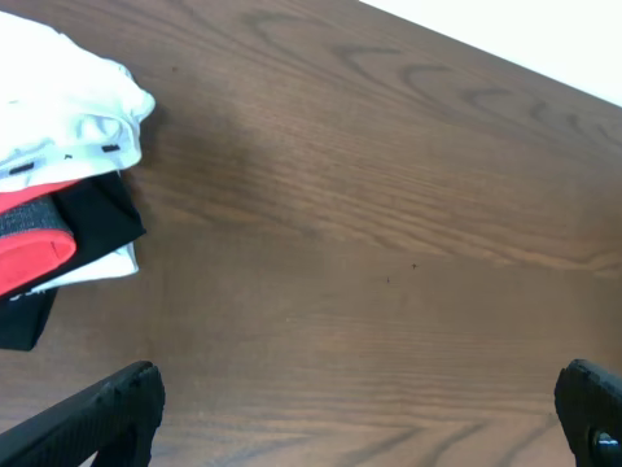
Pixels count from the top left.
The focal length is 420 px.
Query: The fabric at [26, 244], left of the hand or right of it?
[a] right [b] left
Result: [b]
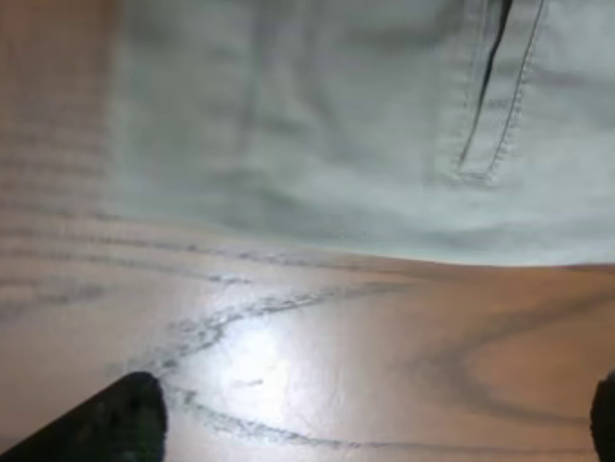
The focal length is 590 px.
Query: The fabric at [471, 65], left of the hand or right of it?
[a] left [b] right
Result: [b]
